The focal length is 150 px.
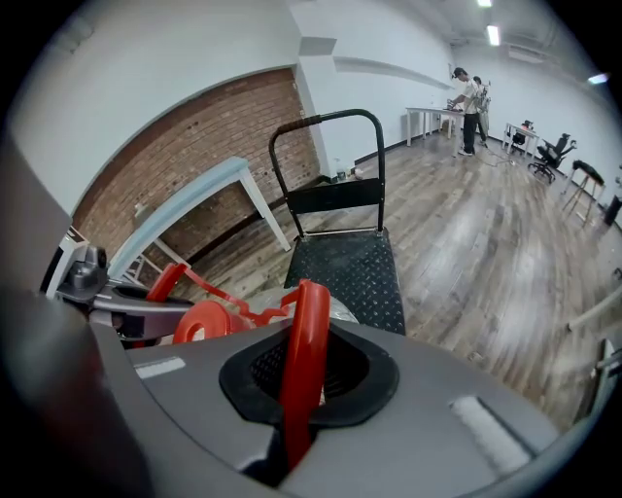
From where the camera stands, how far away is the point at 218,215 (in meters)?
1.34

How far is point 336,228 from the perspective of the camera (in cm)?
118.2

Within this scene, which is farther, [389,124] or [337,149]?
[389,124]

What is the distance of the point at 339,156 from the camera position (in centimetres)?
151.9

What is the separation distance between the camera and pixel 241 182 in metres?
1.29

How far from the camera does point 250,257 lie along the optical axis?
4.029 feet

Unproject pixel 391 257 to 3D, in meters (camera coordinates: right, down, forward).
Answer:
(0.398, 0.057, 0.700)

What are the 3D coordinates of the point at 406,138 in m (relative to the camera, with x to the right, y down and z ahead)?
(1.809, -2.107, 2.173)

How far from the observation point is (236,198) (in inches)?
53.87

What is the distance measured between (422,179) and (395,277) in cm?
143.3

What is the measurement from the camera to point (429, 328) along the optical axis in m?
0.56

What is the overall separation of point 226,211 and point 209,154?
0.59 metres

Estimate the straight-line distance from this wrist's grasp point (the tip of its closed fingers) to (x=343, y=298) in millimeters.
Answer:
575

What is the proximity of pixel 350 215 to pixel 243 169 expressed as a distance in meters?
0.91

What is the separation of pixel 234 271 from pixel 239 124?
4.403 ft

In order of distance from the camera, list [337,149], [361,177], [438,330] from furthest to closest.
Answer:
[361,177] → [337,149] → [438,330]

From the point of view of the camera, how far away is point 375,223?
3.632 ft

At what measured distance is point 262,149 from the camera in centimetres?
125.2

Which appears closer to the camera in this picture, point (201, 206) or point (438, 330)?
point (438, 330)

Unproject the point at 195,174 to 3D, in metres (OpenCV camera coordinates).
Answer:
(-1.075, -0.652, 1.029)

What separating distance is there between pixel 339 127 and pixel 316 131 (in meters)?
0.27

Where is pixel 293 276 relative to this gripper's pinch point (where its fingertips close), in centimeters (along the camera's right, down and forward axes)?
(-10.8, 11.4, 67.5)

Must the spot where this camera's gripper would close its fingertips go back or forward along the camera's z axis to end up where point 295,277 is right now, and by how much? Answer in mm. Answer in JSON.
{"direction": "forward", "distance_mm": 667}

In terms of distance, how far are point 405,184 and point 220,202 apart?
6.406 ft

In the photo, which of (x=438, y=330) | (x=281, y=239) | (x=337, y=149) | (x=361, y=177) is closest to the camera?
(x=438, y=330)

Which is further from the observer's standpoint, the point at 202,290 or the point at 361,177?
the point at 361,177

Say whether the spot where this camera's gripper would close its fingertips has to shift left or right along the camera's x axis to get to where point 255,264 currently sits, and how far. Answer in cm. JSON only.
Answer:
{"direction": "left", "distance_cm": 48.4}
